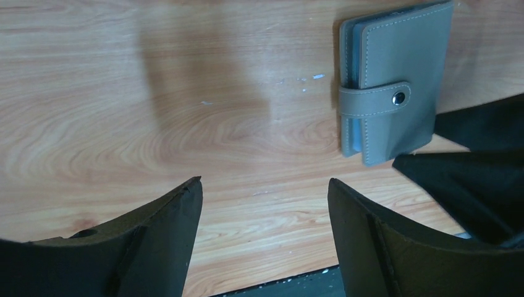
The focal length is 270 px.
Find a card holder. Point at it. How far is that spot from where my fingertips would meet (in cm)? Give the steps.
Where the fingertips would meet: at (264, 182), depth ≈ 14.9 cm
Card holder: at (401, 68), depth ≈ 17.6 cm
Forward = object depth - fingertip depth = 17.6 - 14.9 = 2.7 cm
Right of the fingertips ≈ 9.1 cm
Down from the fingertips ≈ -7.2 cm
Total distance = √(forward² + right² + down²) = √(2.7² + 9.1² + (-7.2)²) = 11.9 cm
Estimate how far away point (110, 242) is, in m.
0.062
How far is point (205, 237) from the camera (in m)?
0.229
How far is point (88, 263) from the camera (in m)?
0.053
